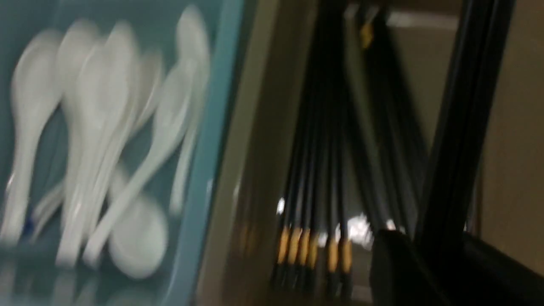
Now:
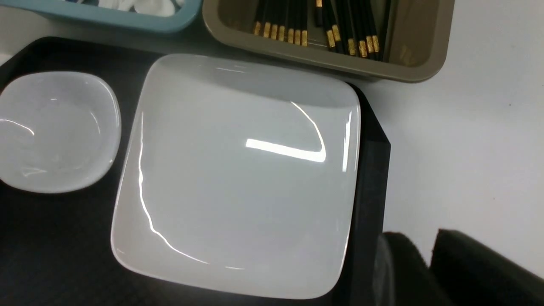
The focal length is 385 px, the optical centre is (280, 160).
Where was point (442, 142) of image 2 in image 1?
out of view
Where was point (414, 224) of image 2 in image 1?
out of view
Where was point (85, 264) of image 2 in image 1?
out of view
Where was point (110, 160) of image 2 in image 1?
out of view
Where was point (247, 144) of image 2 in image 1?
out of view
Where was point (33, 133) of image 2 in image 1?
out of view
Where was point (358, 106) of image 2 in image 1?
out of view
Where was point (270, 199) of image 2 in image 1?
out of view
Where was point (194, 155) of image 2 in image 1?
out of view
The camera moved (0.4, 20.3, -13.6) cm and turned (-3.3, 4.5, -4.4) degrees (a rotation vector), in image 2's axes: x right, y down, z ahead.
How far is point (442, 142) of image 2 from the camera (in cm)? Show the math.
In image 1: out of view, so can't triangulate
Depth ≈ 43.5 cm
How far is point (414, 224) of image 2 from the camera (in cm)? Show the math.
In image 1: out of view, so can't triangulate
Depth ≈ 41.8 cm
